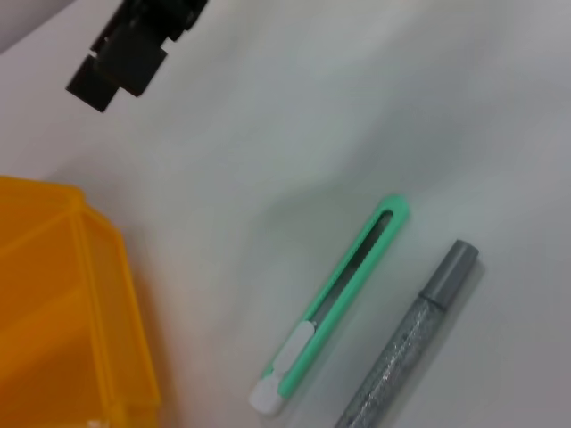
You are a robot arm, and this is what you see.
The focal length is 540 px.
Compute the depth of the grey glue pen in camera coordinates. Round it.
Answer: 24cm
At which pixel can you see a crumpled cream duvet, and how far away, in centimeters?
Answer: no crumpled cream duvet in view
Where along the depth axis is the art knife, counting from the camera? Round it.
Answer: 27cm
